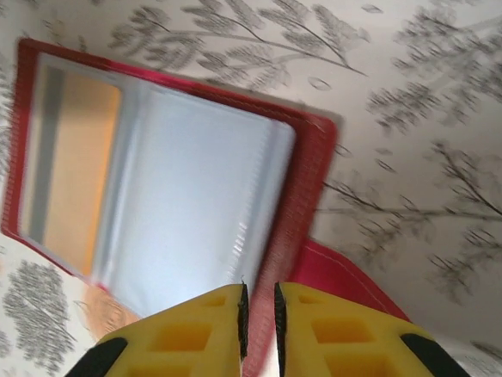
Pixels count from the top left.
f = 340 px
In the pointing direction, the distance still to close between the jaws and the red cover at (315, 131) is four centimetres.
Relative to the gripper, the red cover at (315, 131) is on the right.
